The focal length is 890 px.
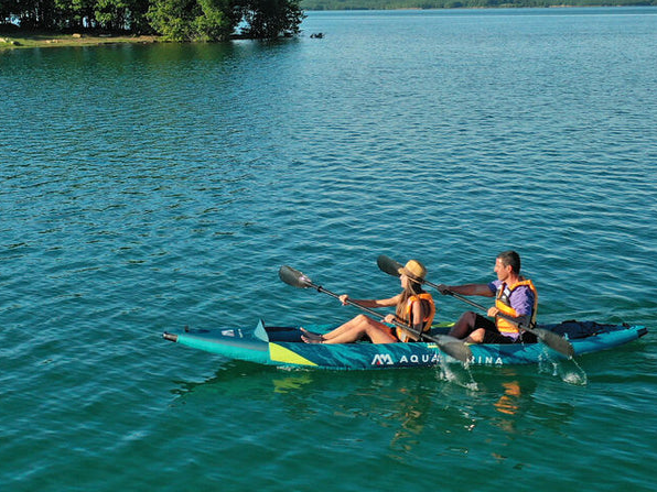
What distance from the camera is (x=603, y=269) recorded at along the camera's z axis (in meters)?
21.7

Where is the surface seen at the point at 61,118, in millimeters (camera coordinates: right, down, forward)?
(-14322, -6935, 47883)

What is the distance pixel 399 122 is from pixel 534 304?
30736 millimetres

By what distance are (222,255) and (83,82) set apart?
46.2 metres

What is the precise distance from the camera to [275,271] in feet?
73.9

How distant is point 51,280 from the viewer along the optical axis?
71.6 feet

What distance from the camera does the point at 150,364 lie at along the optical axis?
56.5 ft

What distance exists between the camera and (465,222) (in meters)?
26.0

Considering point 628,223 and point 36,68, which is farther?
point 36,68

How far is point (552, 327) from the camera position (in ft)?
56.8

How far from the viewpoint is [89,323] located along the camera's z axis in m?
19.2

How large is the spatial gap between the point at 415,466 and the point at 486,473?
1.08 metres

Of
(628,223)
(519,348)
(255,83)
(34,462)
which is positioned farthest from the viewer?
(255,83)

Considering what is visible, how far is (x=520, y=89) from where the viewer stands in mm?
63350

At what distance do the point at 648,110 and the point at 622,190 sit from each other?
22.6m

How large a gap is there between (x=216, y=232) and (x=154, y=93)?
116 ft

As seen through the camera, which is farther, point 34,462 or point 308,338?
point 308,338

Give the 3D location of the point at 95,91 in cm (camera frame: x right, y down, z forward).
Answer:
(-1559, -1042, 5954)

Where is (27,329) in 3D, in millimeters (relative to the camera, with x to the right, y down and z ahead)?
(-6192, 1681, 18759)

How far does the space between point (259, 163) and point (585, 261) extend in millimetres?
16809

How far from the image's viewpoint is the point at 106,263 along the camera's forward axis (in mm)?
23091

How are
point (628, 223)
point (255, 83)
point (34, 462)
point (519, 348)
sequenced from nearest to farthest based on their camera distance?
1. point (34, 462)
2. point (519, 348)
3. point (628, 223)
4. point (255, 83)
